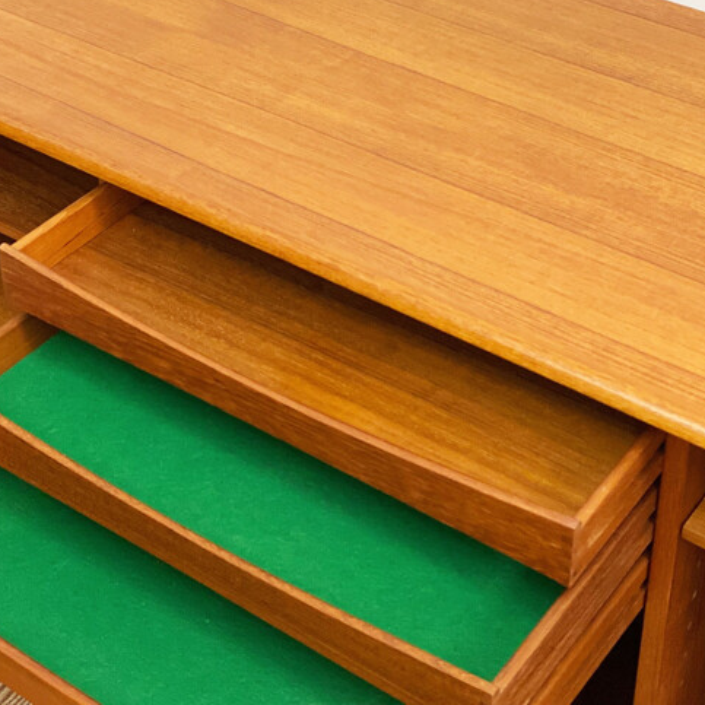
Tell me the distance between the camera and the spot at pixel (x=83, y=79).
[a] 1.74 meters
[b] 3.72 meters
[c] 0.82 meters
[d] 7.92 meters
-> a
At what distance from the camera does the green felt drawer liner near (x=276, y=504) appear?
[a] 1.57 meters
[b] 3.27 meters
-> a
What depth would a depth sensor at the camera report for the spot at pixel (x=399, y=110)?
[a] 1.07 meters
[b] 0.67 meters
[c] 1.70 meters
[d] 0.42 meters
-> c
